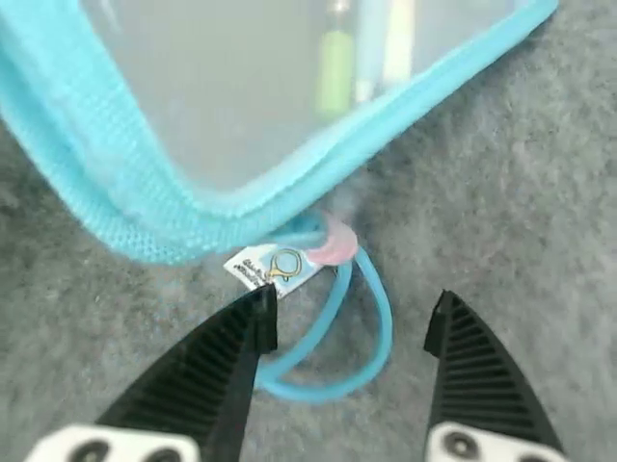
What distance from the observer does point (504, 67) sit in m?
0.196

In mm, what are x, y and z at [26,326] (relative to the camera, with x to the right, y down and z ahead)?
(-111, 36, 165)

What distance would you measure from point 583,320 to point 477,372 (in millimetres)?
141

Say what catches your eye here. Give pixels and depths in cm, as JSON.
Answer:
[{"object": "green pen", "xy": [335, 58], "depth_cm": 16.2}, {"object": "white tag", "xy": [273, 269], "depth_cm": 18.0}, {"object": "pink bead", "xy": [335, 240], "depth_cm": 16.2}]

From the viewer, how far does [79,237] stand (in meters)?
0.167

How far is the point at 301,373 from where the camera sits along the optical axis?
18.3 cm

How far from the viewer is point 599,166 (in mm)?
205

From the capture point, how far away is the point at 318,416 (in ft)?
0.607

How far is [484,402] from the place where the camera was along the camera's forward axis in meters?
0.088

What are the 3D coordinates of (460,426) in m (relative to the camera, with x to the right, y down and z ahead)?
(0.026, 0.035, 0.079)

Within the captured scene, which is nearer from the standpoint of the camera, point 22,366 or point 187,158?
point 187,158

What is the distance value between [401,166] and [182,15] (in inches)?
4.01

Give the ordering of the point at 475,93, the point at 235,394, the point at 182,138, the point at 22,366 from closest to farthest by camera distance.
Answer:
the point at 235,394
the point at 182,138
the point at 22,366
the point at 475,93

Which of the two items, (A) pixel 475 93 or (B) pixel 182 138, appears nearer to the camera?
(B) pixel 182 138

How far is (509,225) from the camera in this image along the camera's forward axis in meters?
0.198

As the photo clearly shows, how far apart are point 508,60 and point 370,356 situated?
14.6 centimetres

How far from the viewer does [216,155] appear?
0.140m

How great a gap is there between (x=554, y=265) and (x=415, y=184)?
0.077 meters
